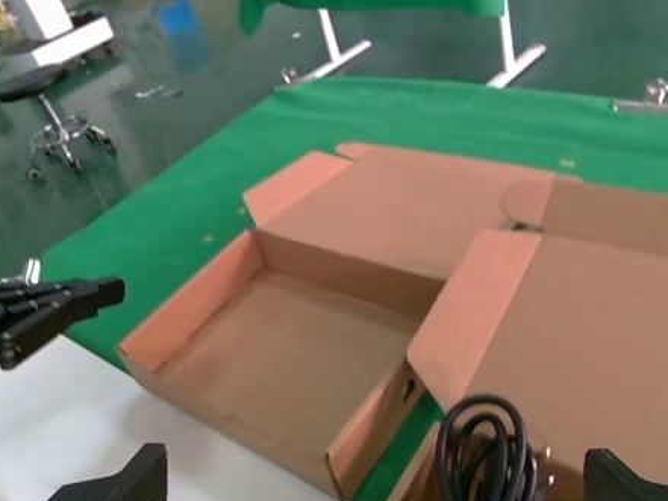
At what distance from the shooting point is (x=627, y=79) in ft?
6.549

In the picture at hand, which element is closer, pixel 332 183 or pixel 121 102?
pixel 332 183

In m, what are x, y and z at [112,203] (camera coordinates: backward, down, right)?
(-2.576, -0.204, -0.949)

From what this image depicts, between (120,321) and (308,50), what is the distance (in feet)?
9.384

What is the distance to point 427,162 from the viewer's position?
674mm

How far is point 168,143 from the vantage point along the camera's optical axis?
2.870 meters

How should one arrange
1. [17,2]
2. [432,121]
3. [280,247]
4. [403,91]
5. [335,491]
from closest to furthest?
[335,491], [280,247], [432,121], [403,91], [17,2]

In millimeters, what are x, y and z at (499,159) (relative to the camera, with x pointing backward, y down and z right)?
(-685, -107, 194)

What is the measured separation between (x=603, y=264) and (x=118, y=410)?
16.82 inches

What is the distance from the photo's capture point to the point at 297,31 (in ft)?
11.703

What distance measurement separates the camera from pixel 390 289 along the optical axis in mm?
538

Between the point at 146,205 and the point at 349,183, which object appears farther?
the point at 146,205

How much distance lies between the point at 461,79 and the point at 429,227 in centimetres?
202.4

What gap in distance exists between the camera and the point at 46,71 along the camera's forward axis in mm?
2731

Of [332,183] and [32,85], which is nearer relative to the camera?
[332,183]

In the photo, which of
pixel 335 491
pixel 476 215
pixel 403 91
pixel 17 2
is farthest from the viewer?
pixel 17 2

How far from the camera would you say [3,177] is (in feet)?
10.361

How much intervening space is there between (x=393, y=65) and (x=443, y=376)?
98.72 inches

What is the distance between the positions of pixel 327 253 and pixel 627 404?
0.295m

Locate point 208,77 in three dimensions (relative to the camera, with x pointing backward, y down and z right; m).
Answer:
(-3.383, -0.992, -0.719)

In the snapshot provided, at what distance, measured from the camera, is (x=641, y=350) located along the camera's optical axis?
372 mm

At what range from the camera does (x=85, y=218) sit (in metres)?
2.559

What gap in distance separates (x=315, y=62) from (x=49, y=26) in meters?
2.323
